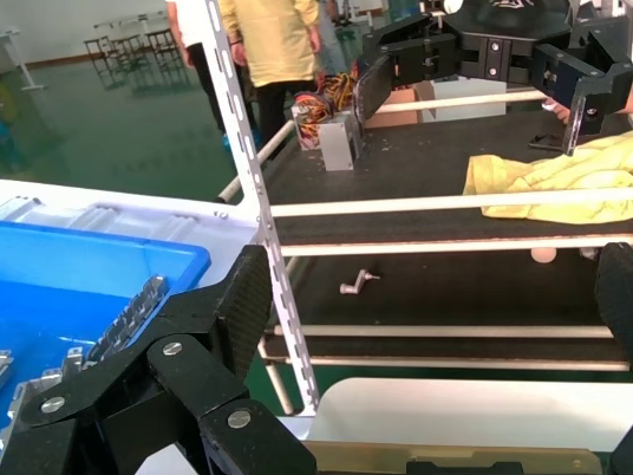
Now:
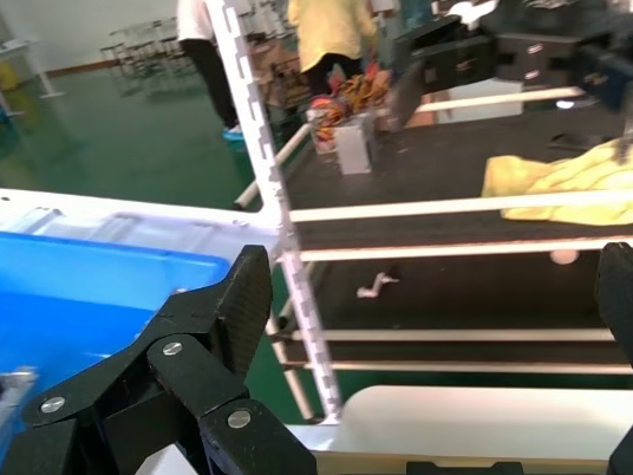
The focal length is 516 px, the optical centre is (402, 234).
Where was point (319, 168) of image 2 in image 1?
[303, 164]
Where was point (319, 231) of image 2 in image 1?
[300, 226]
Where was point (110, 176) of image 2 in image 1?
[92, 170]
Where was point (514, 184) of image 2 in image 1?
[494, 183]
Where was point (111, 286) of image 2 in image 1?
[89, 274]
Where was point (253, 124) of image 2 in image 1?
[232, 117]
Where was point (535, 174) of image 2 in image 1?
[515, 173]
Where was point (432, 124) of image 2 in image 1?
[416, 123]
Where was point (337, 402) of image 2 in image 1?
[314, 393]
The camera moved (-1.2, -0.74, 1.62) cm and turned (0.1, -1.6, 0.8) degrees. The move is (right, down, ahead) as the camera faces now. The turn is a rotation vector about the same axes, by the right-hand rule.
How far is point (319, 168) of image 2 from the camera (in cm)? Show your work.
Same point in image 1: (303, 164)
Lens distortion: small
Without the rotation = (303, 164) rotated by (-0.1, 1.6, -0.8) degrees = (317, 167)
Parallax in x = 317 - 319 = -2 px, too small to triangulate
Depth ~ 159.0 cm
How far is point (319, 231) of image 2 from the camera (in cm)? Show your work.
Same point in image 1: (300, 226)
Lens distortion: small
Without the rotation = (300, 226) rotated by (-0.1, 1.6, -0.8) degrees = (315, 228)
Parallax in x = 315 - 319 = -4 px, too small to triangulate
Depth ~ 123.5 cm
